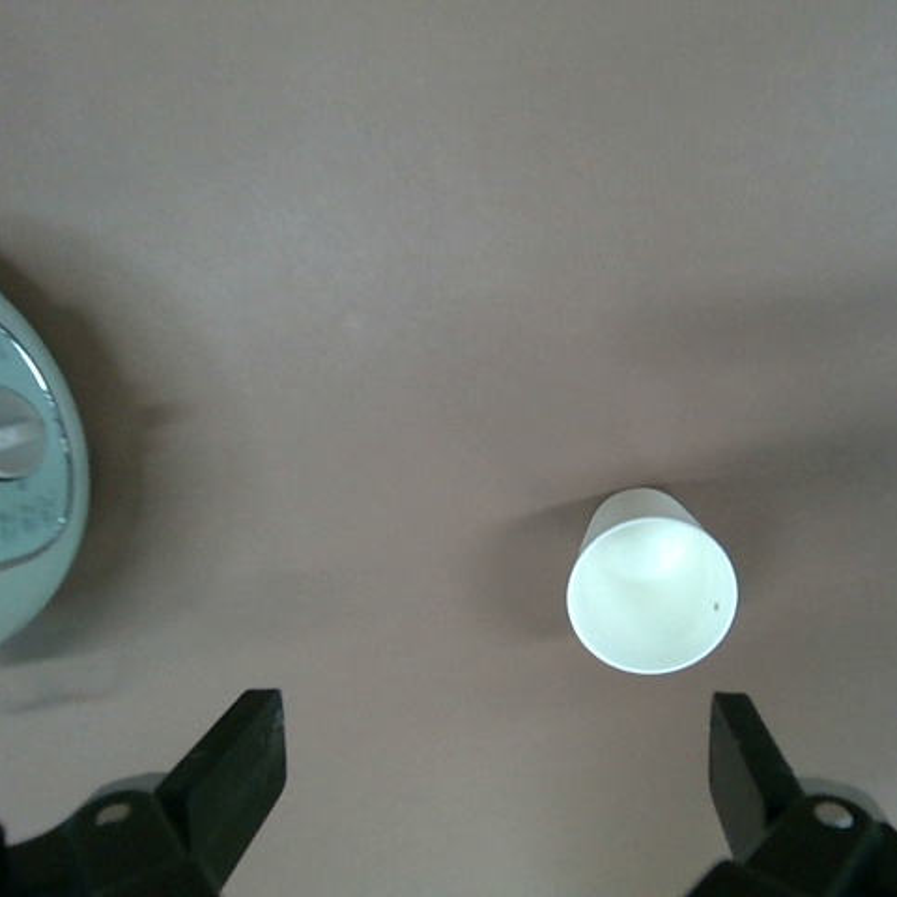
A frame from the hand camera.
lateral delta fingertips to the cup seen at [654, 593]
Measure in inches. right: 2.8
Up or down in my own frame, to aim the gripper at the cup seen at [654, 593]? down
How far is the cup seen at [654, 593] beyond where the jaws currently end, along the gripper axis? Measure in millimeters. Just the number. 233
